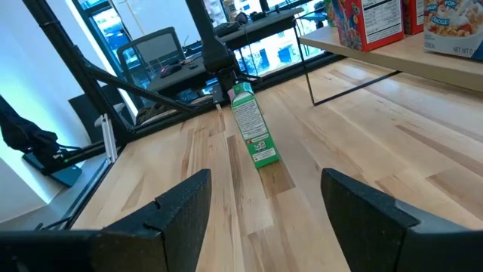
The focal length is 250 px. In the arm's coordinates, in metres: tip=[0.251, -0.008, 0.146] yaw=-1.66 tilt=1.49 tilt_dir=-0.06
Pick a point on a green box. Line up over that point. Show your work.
Green box: pixel (253, 136)
Going straight down, the gripper lands: below the picture
Gap right in the picture ~ -0.032 m
Gap up in the picture ~ 0.248 m
Picture right, in the arm's axes = (cos(yaw), sin(yaw)) = (cos(-1.66), sin(-1.66)) = (-0.089, -0.996)
Picture up, in the arm's axes = (-sin(yaw), cos(yaw)) = (0.996, -0.089)
Move = gap right * picture right + gap up * picture up = -0.032 * (-0.089, -0.996) + 0.248 * (0.996, -0.089) = (0.250, 0.010) m
Goal = tip + move = (0.251, -0.008) + (0.250, 0.010) = (0.501, 0.002) m
Distance to move = sqrt(0.250**2 + 0.010**2) = 0.250 m
Lined up before moving (within 0.02 m)? 0.250 >= 0.02, so no
